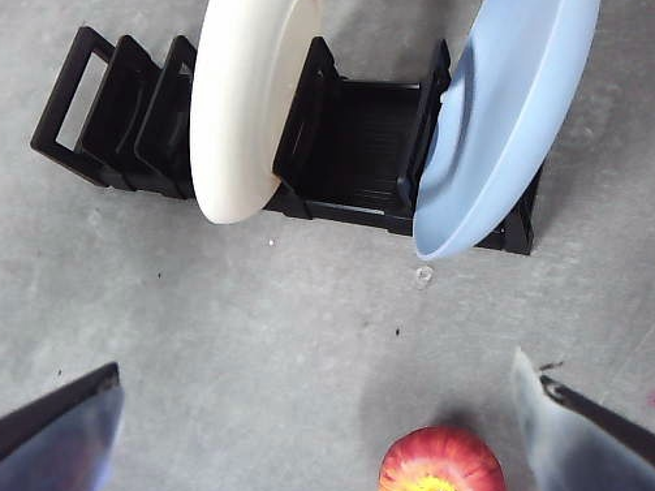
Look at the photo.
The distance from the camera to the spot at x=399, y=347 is 40.3 cm.
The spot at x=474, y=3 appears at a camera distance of 47.4 cm.
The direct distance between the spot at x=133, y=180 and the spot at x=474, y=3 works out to 32.2 cm.
